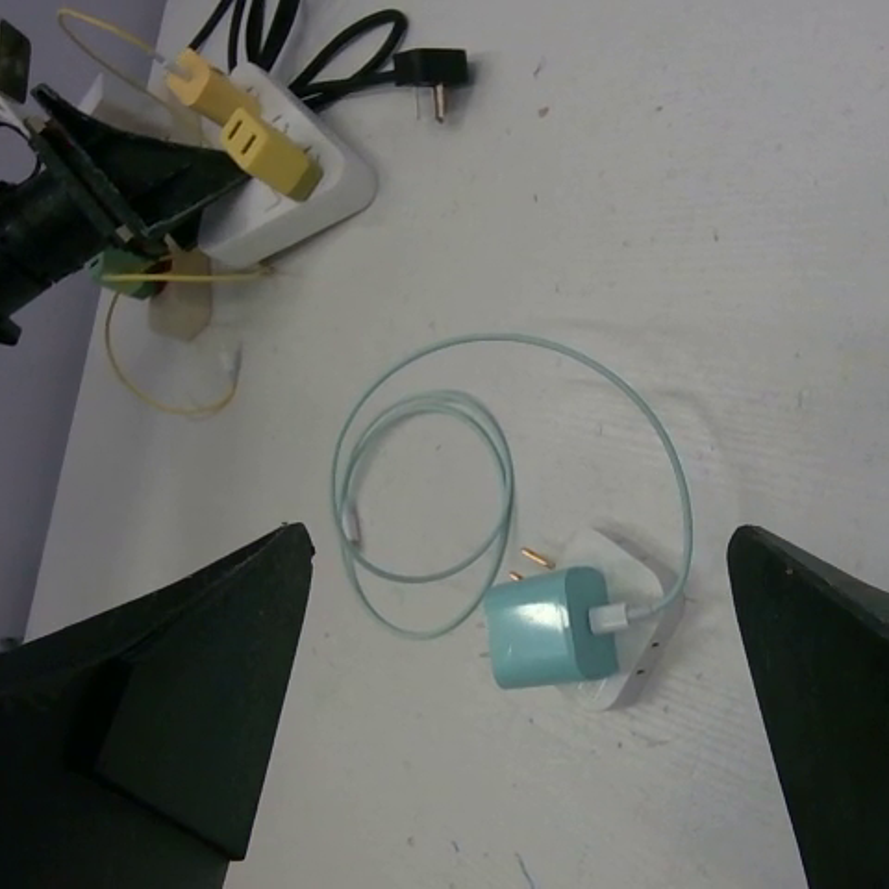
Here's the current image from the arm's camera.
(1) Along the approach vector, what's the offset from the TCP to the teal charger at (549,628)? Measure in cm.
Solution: 4 cm
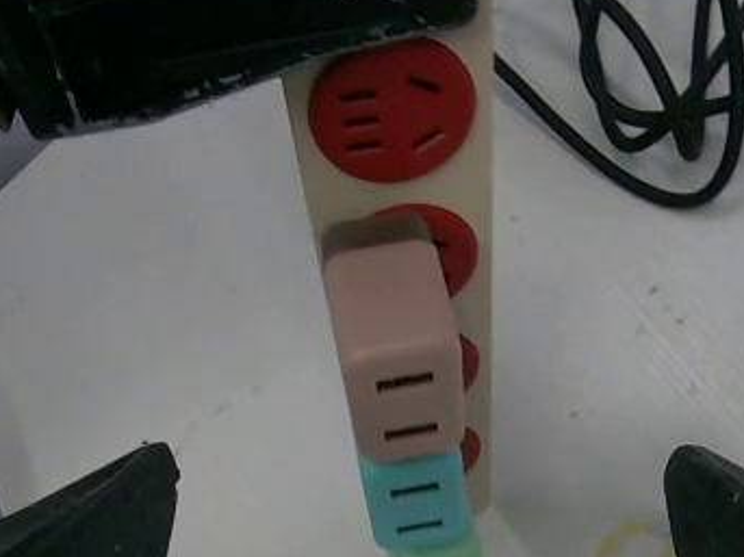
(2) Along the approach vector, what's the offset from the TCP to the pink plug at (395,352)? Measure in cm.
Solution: 3 cm
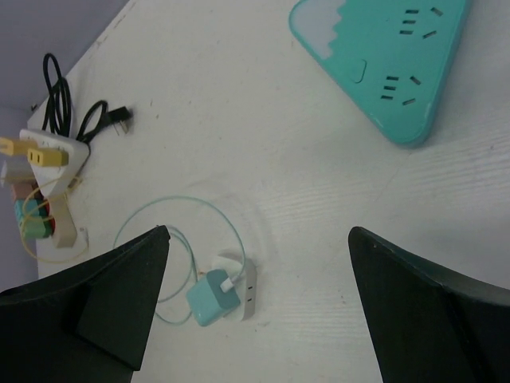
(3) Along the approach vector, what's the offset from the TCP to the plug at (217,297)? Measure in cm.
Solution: 4 cm
